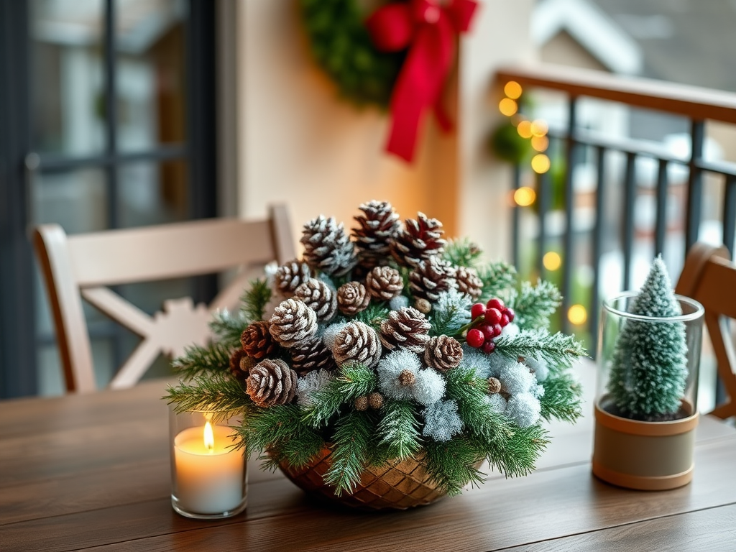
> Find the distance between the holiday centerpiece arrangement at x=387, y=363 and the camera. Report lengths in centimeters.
134 cm
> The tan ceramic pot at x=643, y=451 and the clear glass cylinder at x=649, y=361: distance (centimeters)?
9 cm
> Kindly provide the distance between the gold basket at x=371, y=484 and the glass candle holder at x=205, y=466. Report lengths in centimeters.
16 cm
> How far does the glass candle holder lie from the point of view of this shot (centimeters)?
140 cm
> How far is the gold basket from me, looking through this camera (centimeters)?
138 cm
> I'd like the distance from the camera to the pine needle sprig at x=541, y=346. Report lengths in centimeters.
139 cm
